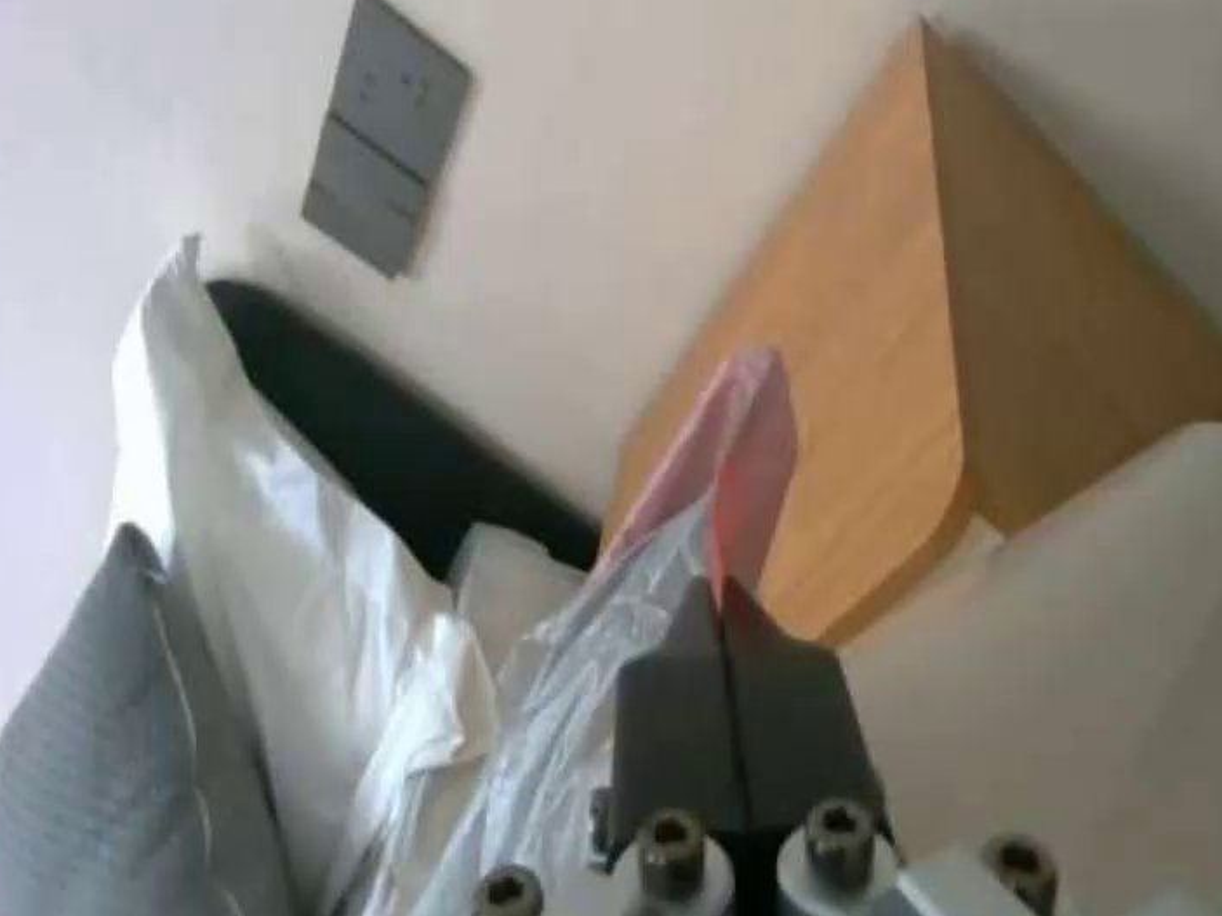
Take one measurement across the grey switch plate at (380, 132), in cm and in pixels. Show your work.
Physical size ≈ 9.9 cm
Endpoints: (326, 119), (448, 150)
Apparent size = √((448 - 326)² + (150 - 119)²) = 126 px
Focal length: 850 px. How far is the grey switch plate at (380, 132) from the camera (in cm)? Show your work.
Distance = focal length × physical size / apparent size = 850 × 9.9 / 126 = 66.8 cm
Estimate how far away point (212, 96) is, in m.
0.679
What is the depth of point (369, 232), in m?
0.732
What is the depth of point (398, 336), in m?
0.799
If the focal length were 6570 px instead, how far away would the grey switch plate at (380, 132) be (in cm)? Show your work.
Distance = focal length × physical size / apparent size = 6570 × 9.9 / 126 = 516.2 cm
